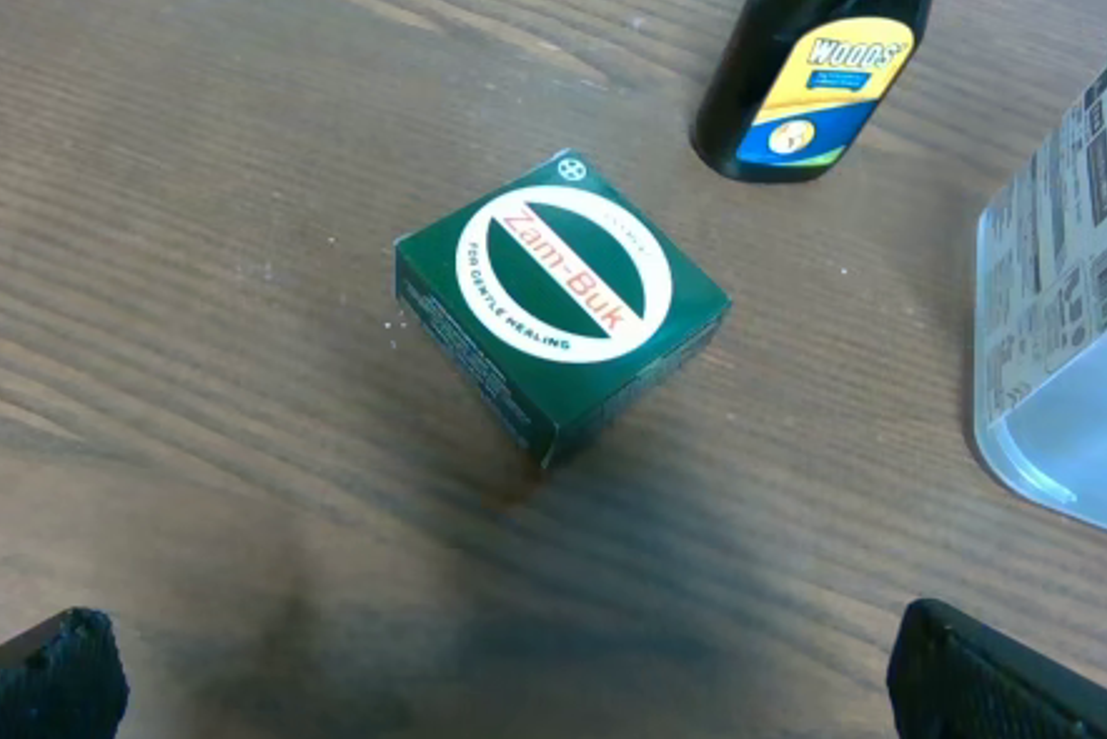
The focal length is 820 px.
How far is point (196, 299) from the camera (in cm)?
22.2
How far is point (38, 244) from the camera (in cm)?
22.5
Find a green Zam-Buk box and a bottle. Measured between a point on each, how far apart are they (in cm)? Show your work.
Green Zam-Buk box: at (567, 306), depth ≈ 20.4 cm
Bottle: at (827, 33), depth ≈ 22.2 cm
Offset in the image plane ≈ 10.6 cm
Depth offset = 22.2 - 20.4 = 1.8 cm
Distance = √(offset in the image plane² + depth offset²) = √(10.6² + 1.8²) = 10.8 cm
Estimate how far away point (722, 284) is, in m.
0.247
